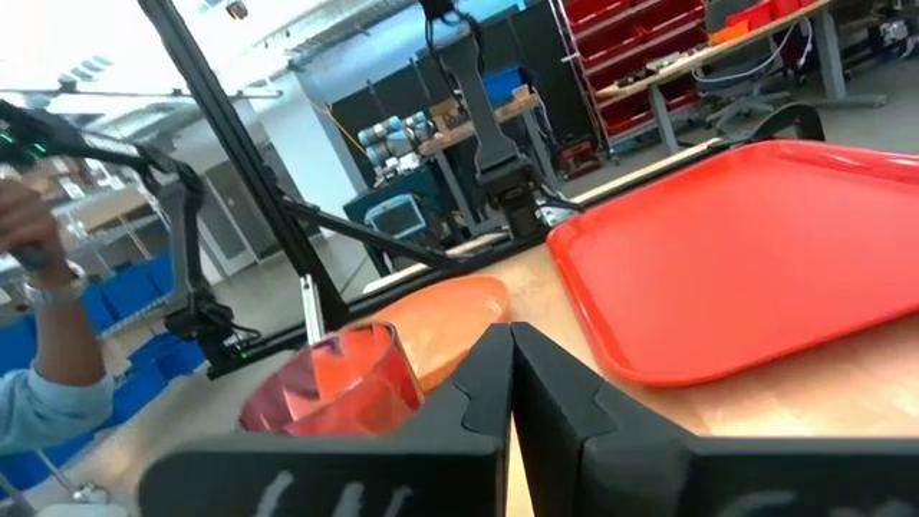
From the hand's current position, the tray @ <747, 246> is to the right.
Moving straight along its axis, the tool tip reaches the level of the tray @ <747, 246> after 13.2 inches.
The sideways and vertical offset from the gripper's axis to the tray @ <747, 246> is 10.6 inches to the right and 3.6 inches down.
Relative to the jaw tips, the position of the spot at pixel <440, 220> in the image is higher.
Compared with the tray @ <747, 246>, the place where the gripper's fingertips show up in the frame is lower.
